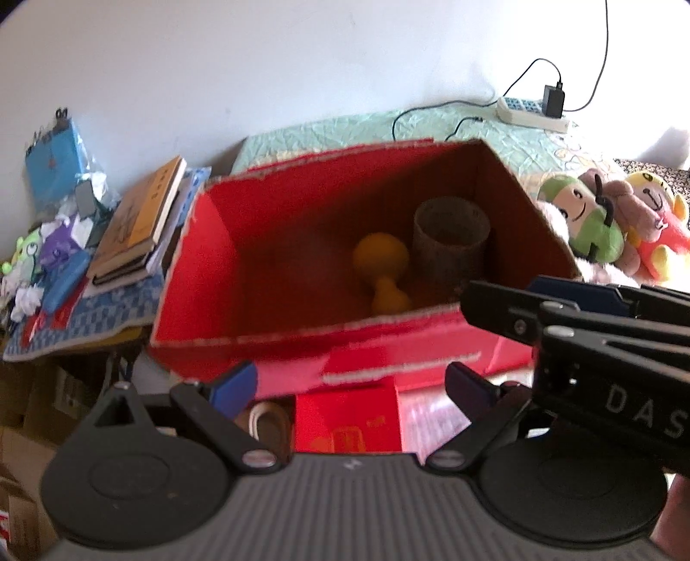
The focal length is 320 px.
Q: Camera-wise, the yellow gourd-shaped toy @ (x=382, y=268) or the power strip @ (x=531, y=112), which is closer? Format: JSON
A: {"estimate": "yellow gourd-shaped toy"}
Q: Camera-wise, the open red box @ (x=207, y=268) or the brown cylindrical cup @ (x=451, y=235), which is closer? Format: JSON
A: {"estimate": "open red box"}
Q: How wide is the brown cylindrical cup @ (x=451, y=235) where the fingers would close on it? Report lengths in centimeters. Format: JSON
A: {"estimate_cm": 7.2}
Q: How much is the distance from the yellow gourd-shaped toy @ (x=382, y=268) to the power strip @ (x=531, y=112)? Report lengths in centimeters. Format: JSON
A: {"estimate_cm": 53.4}
